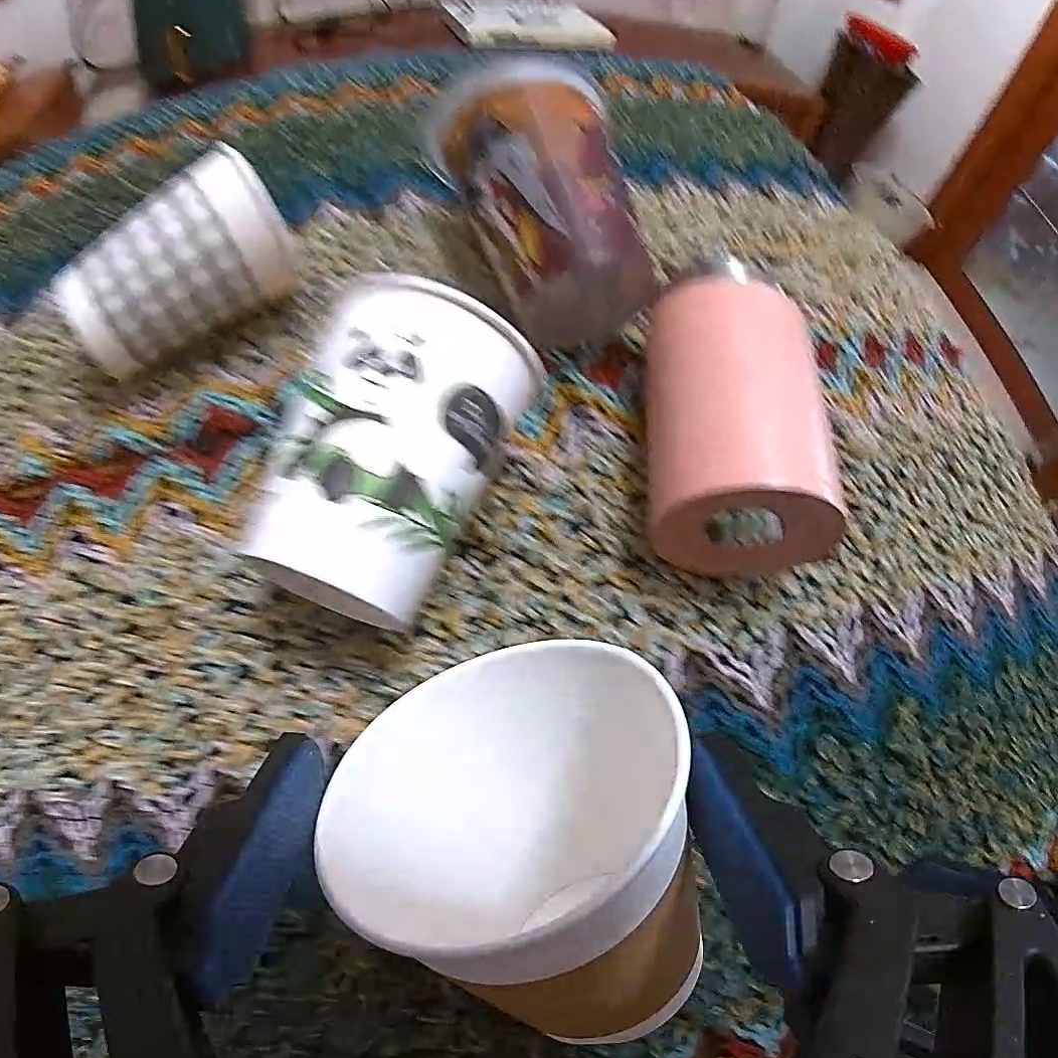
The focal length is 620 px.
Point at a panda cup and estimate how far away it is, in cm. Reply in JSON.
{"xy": [419, 380], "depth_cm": 15.3}
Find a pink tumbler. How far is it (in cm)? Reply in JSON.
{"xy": [737, 429], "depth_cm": 16.5}
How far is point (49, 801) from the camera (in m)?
0.164
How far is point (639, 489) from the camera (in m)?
0.223
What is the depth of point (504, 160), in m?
0.196
